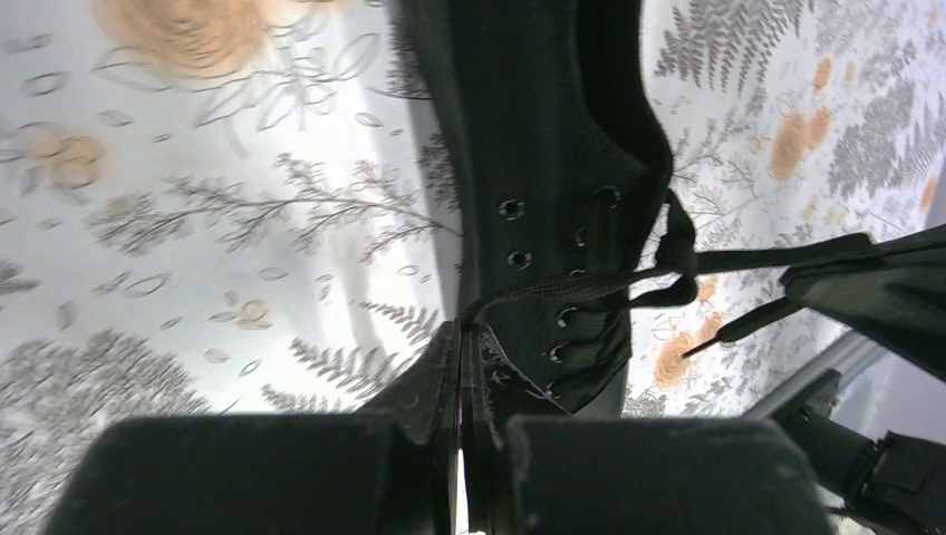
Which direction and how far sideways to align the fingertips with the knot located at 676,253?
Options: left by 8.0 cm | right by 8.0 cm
right by 8.0 cm
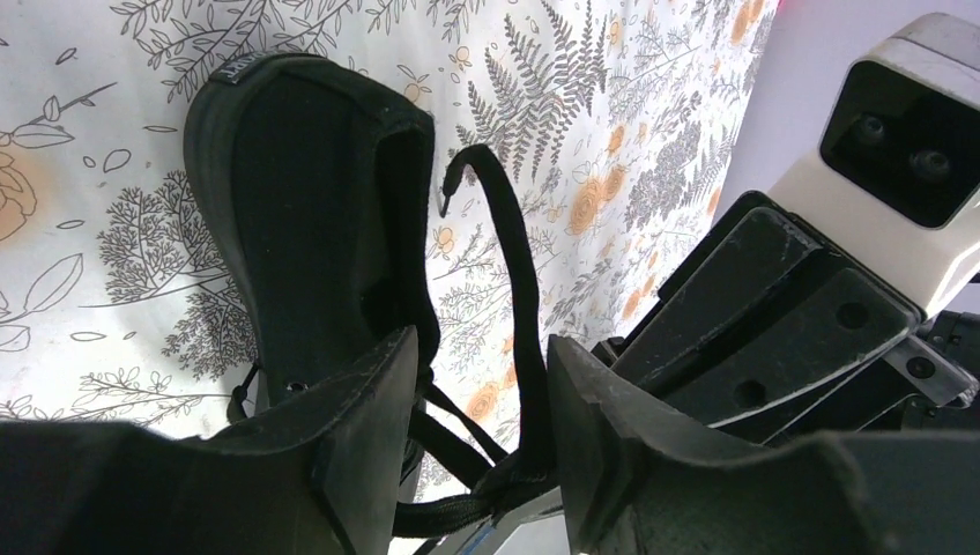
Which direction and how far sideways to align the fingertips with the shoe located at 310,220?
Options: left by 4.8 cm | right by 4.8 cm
left by 4.8 cm
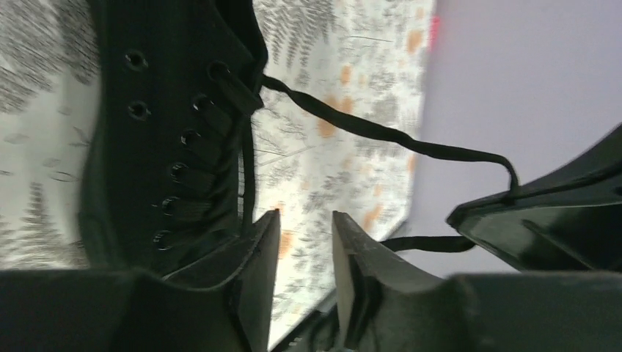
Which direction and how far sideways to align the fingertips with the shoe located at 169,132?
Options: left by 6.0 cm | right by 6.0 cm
left by 6.0 cm
